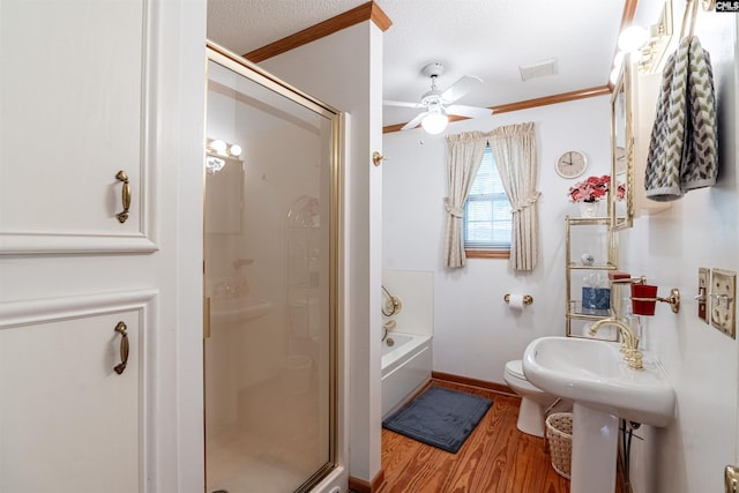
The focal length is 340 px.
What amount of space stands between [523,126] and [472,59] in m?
0.87

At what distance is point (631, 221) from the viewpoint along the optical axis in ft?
4.66

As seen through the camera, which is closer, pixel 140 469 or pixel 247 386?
pixel 140 469

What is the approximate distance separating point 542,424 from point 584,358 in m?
0.86

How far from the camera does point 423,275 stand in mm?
3273

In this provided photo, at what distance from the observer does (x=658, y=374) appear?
128 centimetres

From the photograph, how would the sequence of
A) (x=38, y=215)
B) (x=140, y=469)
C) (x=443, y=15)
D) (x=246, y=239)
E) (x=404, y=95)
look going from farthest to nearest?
(x=404, y=95)
(x=443, y=15)
(x=246, y=239)
(x=140, y=469)
(x=38, y=215)

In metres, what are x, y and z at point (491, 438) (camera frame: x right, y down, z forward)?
(0.80, 1.26, 2.26)

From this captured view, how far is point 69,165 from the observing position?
0.70m

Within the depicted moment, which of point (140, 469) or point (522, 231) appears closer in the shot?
point (140, 469)

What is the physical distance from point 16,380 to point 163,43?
2.63 ft

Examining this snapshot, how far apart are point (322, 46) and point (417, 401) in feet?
8.42

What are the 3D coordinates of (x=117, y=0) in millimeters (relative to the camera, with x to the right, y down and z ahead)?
(-569, -555, 778)

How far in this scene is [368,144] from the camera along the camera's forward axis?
1.75m

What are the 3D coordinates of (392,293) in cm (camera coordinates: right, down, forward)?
(22, 47, 342)

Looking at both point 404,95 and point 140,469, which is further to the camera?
point 404,95

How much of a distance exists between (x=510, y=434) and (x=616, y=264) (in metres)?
1.32

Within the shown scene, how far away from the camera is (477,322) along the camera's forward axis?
9.89ft

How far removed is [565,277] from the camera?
268cm

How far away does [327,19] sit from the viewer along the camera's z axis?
71.6 inches

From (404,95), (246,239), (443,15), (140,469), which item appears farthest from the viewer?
(404,95)

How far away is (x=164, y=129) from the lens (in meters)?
0.86

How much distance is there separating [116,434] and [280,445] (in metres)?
0.95
